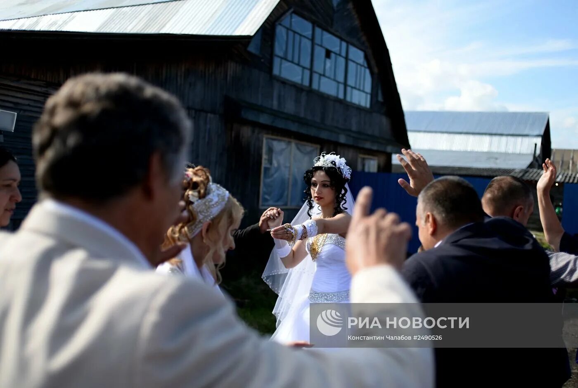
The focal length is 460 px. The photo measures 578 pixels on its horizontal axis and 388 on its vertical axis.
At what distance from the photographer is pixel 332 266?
448cm

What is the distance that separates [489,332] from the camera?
2.18 m

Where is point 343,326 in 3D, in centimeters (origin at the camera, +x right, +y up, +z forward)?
(52, -126, 434)

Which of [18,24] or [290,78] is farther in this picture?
[290,78]

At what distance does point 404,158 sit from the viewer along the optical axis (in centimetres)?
331

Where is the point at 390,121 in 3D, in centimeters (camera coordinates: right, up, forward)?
(363, 260, 1633)

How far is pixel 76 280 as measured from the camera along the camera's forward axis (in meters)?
0.96

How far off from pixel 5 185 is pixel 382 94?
1394 centimetres

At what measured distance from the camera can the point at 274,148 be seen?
36.9ft

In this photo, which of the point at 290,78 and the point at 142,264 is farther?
the point at 290,78

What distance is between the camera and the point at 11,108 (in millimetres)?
6570

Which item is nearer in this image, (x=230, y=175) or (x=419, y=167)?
(x=419, y=167)

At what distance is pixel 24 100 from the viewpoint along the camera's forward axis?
672cm

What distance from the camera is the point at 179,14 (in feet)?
31.0

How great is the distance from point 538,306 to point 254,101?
893 cm

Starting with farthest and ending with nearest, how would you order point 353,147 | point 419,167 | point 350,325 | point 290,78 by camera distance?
point 353,147
point 290,78
point 350,325
point 419,167

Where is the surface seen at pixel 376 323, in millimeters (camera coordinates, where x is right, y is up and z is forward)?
(233, -346, 1216)

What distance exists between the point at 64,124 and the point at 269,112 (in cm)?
959

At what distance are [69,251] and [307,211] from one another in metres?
4.46

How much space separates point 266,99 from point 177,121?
9977 millimetres

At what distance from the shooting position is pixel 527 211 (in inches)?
139

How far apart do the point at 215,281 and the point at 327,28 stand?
11.4 metres

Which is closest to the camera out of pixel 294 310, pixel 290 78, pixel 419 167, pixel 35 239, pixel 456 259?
pixel 35 239
